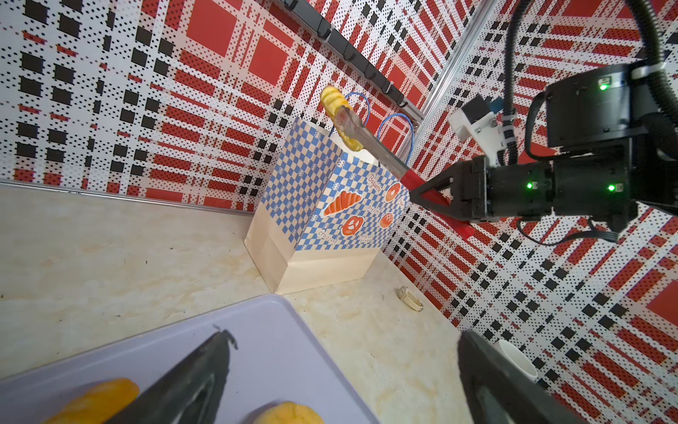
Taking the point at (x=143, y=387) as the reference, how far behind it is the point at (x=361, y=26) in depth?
0.34 m
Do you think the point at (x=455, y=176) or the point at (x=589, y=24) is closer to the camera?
The point at (x=455, y=176)
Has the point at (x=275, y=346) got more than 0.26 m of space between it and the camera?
Yes
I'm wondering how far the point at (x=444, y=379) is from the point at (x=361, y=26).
0.76 m
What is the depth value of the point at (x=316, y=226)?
0.40 m
